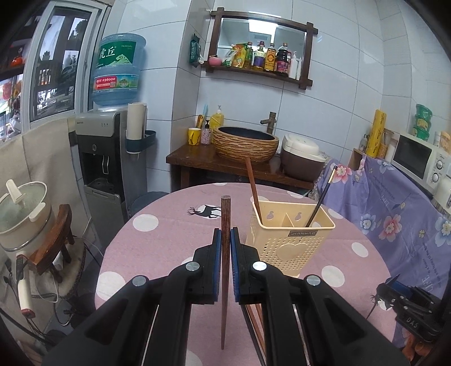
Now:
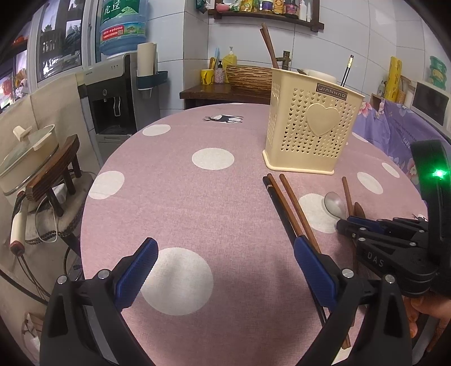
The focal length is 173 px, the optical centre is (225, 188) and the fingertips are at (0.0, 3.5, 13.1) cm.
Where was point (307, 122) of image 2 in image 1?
[277, 255]
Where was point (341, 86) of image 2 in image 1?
[313, 220]
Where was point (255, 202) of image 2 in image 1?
[230, 313]
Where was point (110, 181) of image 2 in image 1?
[113, 283]
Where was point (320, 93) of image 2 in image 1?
[292, 236]
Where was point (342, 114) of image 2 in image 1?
[310, 244]
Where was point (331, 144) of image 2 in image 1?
[297, 262]
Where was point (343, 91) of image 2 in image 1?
[313, 230]
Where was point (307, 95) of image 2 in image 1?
[279, 240]
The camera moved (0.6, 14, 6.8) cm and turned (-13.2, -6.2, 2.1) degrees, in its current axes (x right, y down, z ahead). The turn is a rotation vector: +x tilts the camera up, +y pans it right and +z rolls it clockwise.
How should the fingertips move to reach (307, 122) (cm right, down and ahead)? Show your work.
Match in image 1: (277, 255)
Lens distortion: too large to triangulate
Estimated depth ≈ 21.2 cm
Right of the camera ≈ 11.6 cm
Down from the camera ≈ -9.5 cm
From the fingertips = (right, down, depth) - fingertips = (11.6, -9.5, 21.2) - (0.0, 3.5, 13.1) = (11.6, -13.0, 8.1) cm
Between the fingers? no
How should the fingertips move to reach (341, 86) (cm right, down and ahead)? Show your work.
Match in image 1: (313, 220)
Lens distortion: too large to triangulate
Estimated depth ≈ 16.6 cm
Right of the camera ≈ 15.8 cm
Down from the camera ≈ -14.0 cm
From the fingertips = (right, down, depth) - fingertips = (15.8, -14.0, 16.6) - (0.0, 3.5, 13.1) = (15.8, -17.5, 3.5) cm
Between the fingers? no
